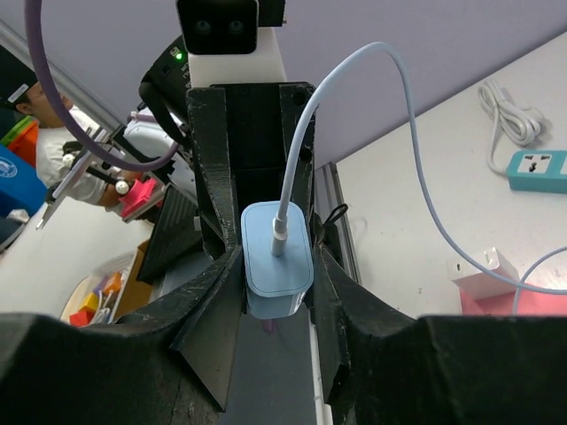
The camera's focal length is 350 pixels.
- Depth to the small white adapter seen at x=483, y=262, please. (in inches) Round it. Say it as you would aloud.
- Fifteen inches.
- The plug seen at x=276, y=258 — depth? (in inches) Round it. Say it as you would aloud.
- Six inches.
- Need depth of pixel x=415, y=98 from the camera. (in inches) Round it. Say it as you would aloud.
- Twenty-nine inches.
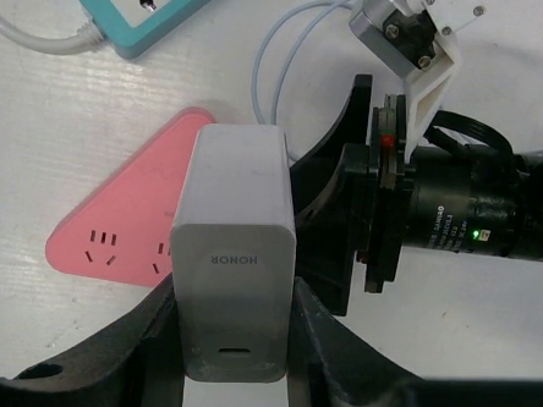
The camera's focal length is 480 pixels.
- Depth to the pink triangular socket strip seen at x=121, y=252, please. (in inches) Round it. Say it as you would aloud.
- Twelve inches.
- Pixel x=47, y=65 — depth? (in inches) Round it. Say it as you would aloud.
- Twelve inches.
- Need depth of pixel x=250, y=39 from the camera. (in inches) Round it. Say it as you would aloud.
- Thirteen inches.
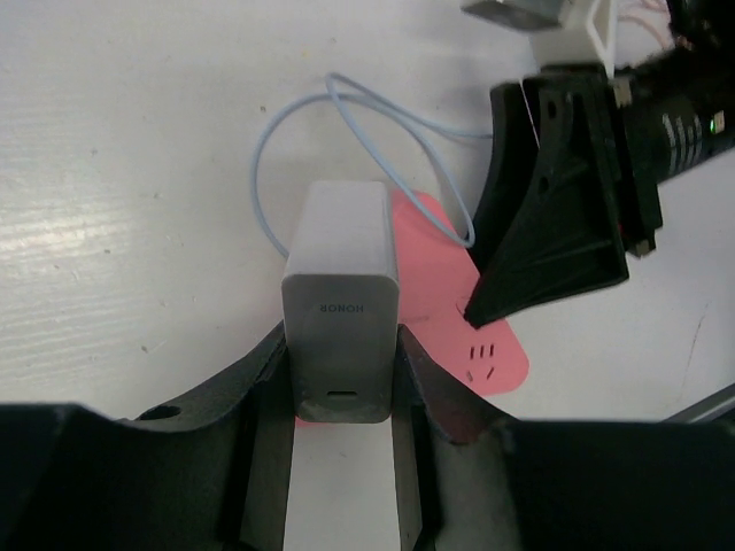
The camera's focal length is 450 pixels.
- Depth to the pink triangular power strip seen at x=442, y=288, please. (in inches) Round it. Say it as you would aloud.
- Nine inches.
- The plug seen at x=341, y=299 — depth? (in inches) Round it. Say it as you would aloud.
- Four inches.
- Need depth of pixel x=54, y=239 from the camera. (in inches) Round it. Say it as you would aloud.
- Eight inches.
